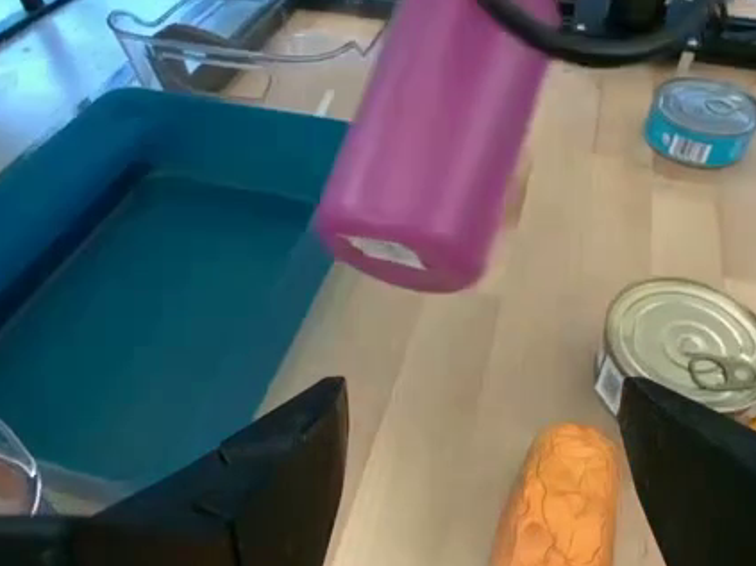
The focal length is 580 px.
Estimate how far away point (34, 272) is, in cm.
36.7
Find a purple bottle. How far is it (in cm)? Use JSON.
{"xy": [410, 213], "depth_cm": 21.8}
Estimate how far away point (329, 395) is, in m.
0.095
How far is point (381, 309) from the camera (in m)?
0.369
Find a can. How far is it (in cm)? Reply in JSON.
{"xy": [703, 118], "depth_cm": 46.5}
